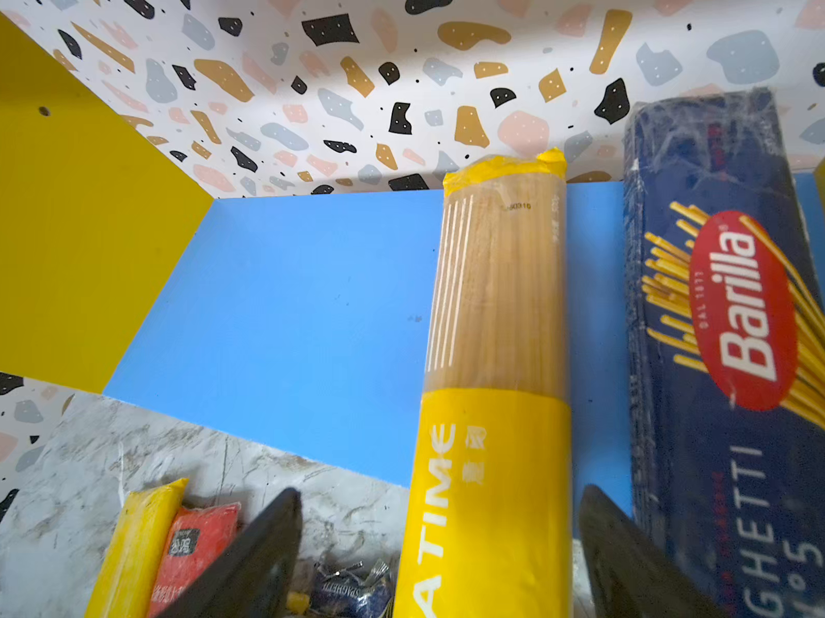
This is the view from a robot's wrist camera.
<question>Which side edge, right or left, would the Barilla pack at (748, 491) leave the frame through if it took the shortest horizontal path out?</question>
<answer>right</answer>
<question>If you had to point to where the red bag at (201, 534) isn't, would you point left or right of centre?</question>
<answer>right</answer>
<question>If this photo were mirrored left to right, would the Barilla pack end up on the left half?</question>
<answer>yes</answer>
